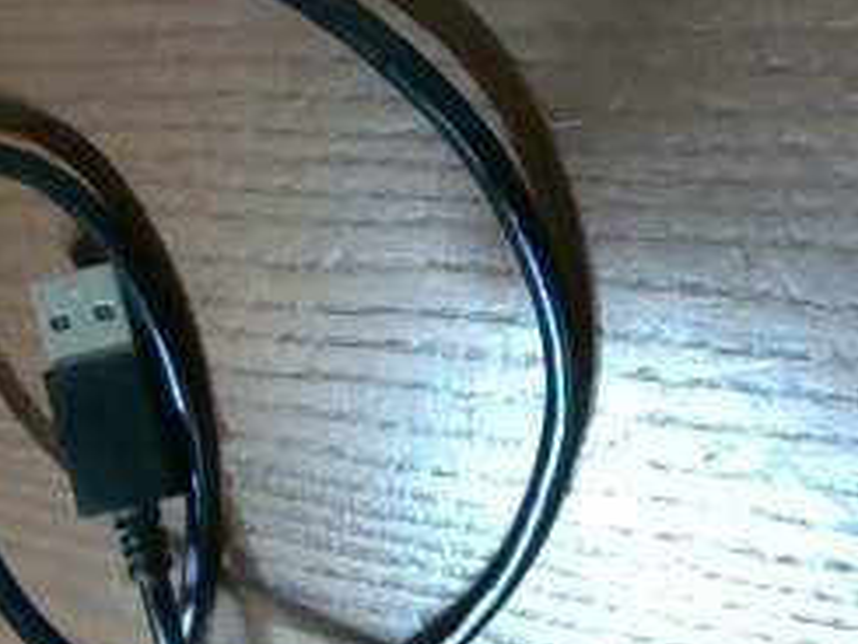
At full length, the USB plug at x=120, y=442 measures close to 3.4 cm.
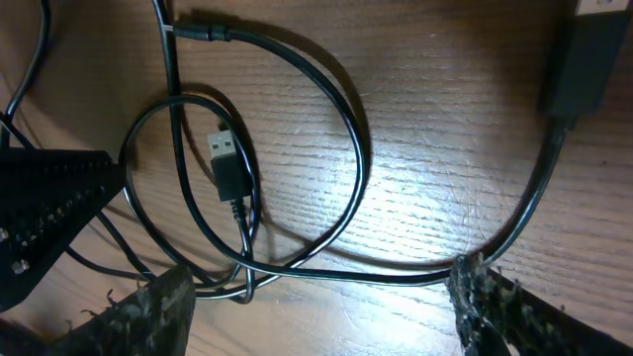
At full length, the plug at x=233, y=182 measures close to 3.4 cm.
